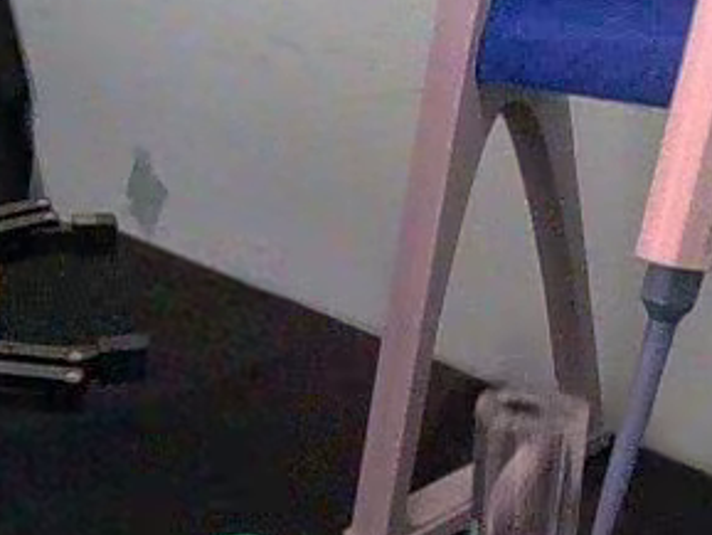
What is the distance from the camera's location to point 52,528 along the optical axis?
455mm

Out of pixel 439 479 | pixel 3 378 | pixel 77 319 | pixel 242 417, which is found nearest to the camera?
pixel 3 378

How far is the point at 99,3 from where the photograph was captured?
0.83 m

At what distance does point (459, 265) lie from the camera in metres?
0.58

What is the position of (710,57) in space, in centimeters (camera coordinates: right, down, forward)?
(9.8, -5.8, 26.6)

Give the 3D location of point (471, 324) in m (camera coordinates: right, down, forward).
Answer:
(0.071, 0.035, 0.585)

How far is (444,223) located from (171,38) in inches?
17.59

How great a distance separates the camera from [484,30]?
1.209ft

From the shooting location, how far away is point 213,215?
783 millimetres

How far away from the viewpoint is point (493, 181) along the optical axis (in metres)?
0.55

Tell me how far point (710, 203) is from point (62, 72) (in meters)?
0.75

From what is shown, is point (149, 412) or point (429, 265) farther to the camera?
point (149, 412)

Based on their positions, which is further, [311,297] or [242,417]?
[311,297]

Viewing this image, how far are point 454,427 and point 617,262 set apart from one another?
0.13 meters

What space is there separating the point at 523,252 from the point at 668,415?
4.82 inches

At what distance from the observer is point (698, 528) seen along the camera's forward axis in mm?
424

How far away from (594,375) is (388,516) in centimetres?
14.2

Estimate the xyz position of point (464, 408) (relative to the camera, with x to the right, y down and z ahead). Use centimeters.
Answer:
(6.2, 8.1, 54.9)

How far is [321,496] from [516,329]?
0.530ft

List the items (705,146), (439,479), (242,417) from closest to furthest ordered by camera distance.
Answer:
(705,146)
(439,479)
(242,417)

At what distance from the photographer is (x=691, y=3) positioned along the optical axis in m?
0.30

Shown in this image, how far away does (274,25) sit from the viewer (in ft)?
2.17
